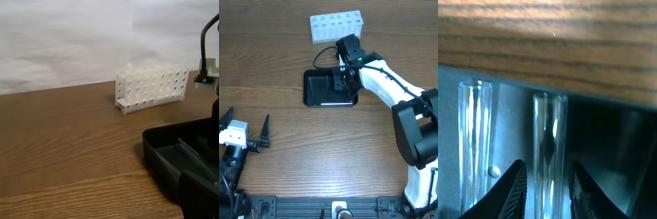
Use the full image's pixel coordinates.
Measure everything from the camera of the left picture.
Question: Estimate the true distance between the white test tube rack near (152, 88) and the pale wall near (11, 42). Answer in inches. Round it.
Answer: 16 inches

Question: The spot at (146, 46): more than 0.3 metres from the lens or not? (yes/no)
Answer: Yes

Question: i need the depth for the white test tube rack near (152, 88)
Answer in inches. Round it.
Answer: 20 inches

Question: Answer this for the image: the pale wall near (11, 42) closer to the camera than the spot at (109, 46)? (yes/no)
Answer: Yes

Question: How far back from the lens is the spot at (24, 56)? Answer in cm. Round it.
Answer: 55 centimetres

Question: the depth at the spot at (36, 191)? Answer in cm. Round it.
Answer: 29 centimetres

